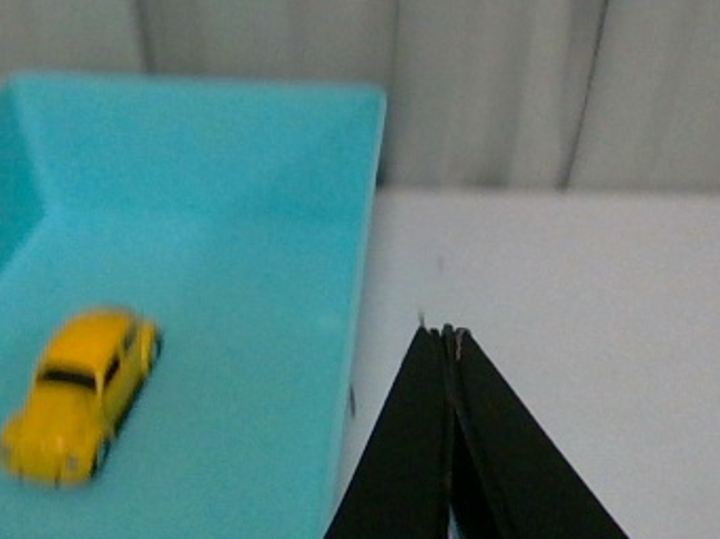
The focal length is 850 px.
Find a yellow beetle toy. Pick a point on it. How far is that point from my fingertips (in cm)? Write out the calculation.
Where the fingertips would meet: pixel (423, 333), depth ≈ 10.2 cm
Yellow beetle toy: pixel (81, 394), depth ≈ 38.7 cm
Forward = object depth − fingertip depth = 38.7 − 10.2 = 28.5 cm
Right of the fingertips ≈ -13.2 cm
Down from the fingertips ≈ 8.8 cm
Straight-line distance = √(forward² + right² + down²) = √(28.5² + (-13.2)² + 8.8²) = 32.6 cm
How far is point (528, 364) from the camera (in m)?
0.459
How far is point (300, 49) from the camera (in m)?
0.535
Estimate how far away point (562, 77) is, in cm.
54.5
